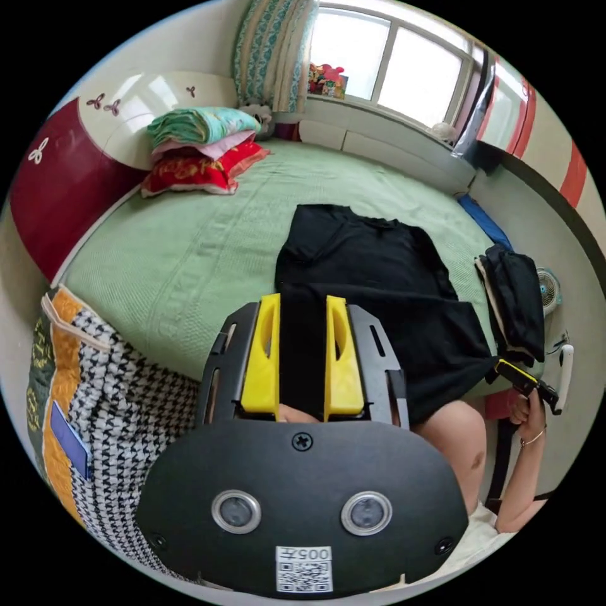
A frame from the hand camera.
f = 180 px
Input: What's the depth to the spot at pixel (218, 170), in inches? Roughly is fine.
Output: 20in
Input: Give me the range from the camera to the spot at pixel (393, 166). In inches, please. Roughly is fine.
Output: 49in
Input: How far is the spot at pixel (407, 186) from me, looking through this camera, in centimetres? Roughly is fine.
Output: 95cm
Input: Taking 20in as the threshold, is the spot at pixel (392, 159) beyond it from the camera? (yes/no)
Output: yes
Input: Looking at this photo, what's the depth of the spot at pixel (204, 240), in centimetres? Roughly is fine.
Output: 38cm
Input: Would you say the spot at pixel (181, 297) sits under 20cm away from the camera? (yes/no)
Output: no
